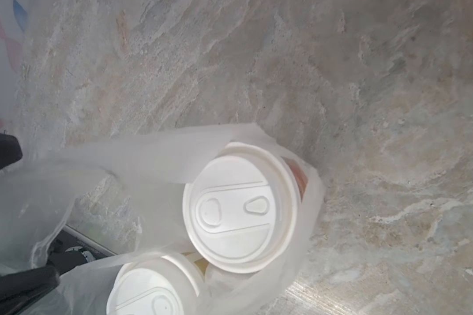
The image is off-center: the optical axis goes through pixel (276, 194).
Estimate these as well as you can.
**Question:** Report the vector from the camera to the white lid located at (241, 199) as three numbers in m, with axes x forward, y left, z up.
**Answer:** (0.201, 0.014, -0.003)

